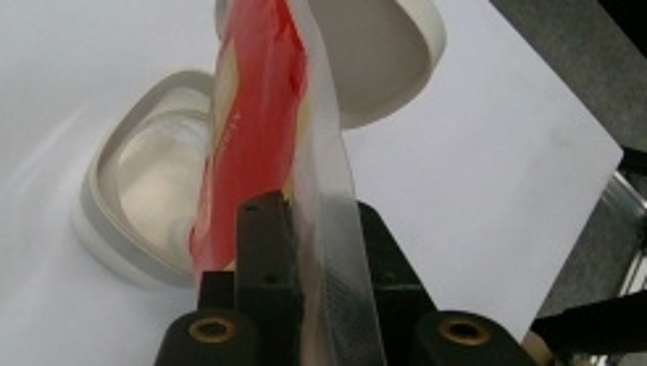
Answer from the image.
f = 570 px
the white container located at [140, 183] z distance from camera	30.5 centimetres
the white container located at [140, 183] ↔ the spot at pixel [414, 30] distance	18.3 centimetres
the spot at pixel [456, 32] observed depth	42.9 centimetres
